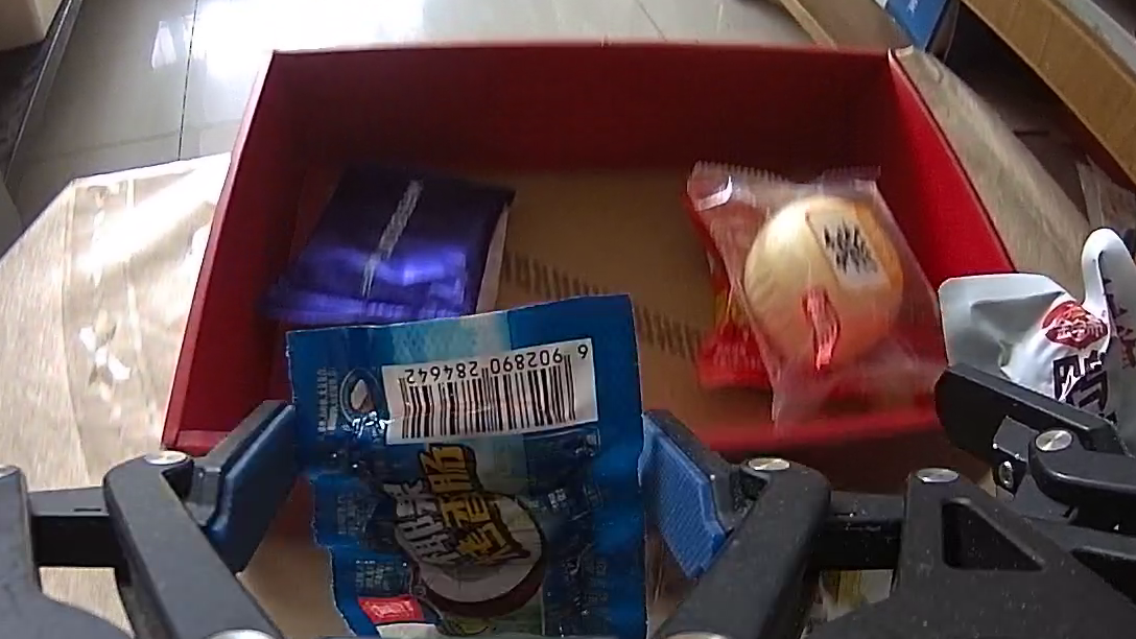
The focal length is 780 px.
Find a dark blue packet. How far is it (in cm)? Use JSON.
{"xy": [468, 451], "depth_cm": 13.6}
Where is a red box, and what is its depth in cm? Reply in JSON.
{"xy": [525, 116], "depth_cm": 33.1}
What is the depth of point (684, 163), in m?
0.347
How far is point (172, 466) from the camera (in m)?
0.101
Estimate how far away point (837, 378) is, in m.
0.226
